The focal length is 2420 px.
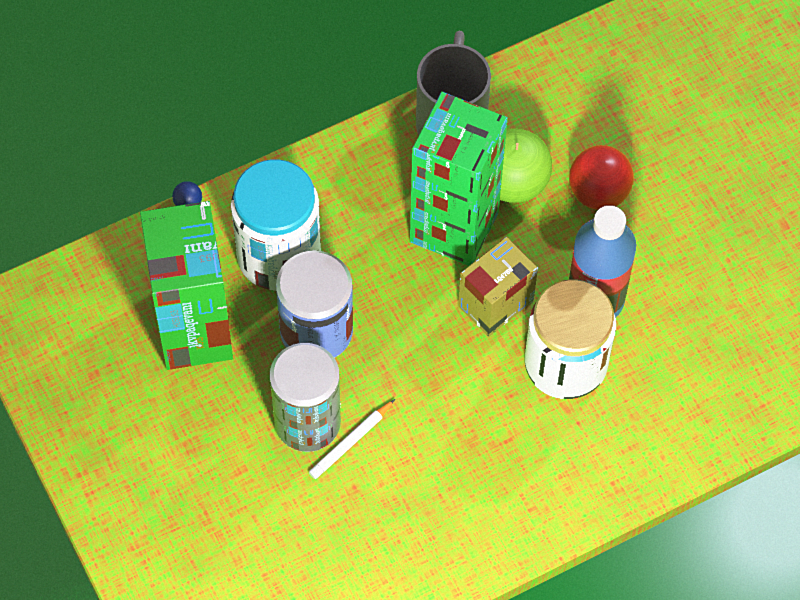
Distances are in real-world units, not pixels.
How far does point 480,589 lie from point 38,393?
48.4 centimetres

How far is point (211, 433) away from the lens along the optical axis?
2400 millimetres

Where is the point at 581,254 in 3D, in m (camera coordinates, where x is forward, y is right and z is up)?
(2.352, 0.177, 0.044)

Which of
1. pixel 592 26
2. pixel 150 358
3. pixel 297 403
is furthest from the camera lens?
pixel 592 26

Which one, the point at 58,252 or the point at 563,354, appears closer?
the point at 563,354

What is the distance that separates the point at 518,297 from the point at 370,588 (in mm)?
330

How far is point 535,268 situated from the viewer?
2.395m

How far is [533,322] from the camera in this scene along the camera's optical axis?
234.8cm

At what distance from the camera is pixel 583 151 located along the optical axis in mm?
2484

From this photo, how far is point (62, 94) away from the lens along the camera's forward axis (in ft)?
11.919

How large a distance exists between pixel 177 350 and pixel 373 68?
1339 millimetres

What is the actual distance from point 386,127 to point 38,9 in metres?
1.292

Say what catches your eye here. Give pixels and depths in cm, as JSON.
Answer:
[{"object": "can", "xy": [315, 301], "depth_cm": 234.2}]

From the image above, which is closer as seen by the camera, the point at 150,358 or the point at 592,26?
the point at 150,358

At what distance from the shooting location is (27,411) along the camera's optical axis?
2408 millimetres

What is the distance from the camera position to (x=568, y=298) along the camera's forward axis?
2.341 metres

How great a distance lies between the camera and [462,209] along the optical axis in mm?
2381

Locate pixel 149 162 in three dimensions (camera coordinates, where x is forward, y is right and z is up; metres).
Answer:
(3.583, -0.371, 0.204)
